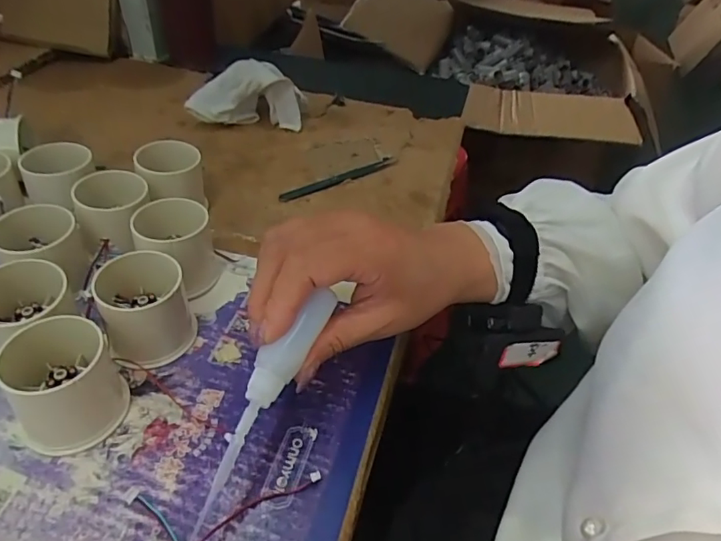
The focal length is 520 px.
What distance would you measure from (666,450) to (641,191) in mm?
203

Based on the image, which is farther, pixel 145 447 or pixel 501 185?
pixel 501 185

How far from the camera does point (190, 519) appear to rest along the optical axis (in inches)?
9.85

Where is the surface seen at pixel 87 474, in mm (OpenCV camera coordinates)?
(-140, 104, 259)

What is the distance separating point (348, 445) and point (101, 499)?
0.13m

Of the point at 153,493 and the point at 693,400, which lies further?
the point at 153,493

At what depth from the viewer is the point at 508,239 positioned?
32.2 cm

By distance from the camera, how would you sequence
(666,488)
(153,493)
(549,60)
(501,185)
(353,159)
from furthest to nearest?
1. (549,60)
2. (501,185)
3. (353,159)
4. (153,493)
5. (666,488)

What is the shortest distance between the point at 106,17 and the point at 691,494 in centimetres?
72.4

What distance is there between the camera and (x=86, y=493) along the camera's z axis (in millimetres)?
253

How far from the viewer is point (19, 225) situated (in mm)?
339

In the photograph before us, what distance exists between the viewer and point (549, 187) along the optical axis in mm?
375

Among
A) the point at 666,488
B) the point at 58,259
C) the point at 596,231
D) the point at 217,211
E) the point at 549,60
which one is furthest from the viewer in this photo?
the point at 549,60

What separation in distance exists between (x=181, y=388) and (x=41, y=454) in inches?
3.02

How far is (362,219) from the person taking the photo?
0.894 feet

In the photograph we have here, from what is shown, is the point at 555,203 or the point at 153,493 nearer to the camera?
the point at 153,493

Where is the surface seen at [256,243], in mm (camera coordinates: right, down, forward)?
(-83, -22, 404)

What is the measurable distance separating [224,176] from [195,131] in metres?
0.09

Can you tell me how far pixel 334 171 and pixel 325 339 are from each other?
259 millimetres

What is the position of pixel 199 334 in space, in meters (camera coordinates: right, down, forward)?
(-0.106, 0.041, 0.332)

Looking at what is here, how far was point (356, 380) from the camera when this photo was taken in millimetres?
318

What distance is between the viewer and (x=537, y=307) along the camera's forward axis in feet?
1.12

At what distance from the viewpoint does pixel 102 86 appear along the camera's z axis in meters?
0.56
